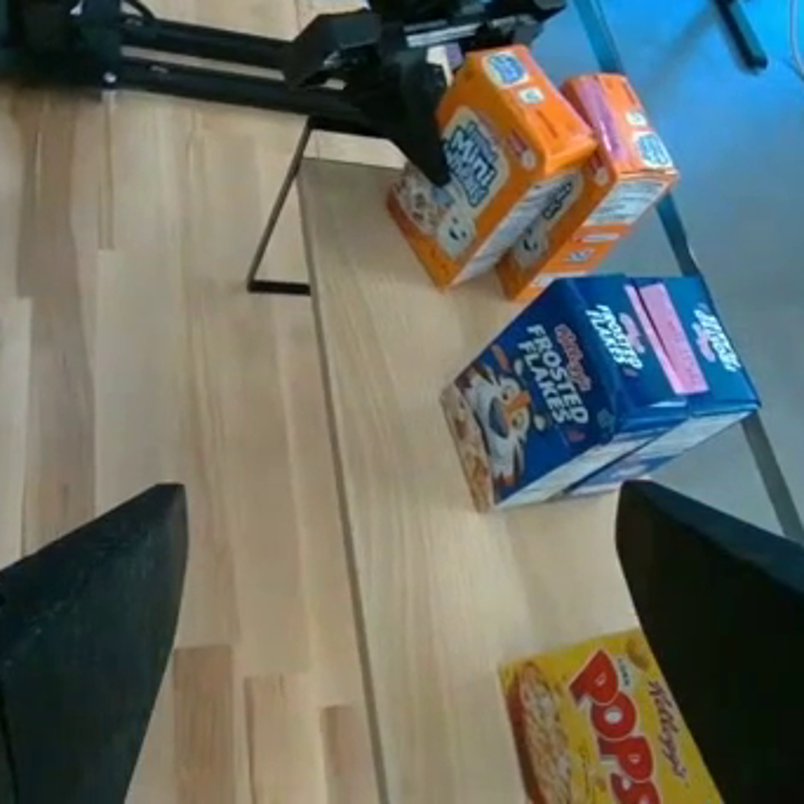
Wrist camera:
1. narrower than 140 mm, the orange box seen at 520,142?
Yes.
2. Guess the length of the orange box seen at 520,142. [mm] No need to be exact.
~123 mm.
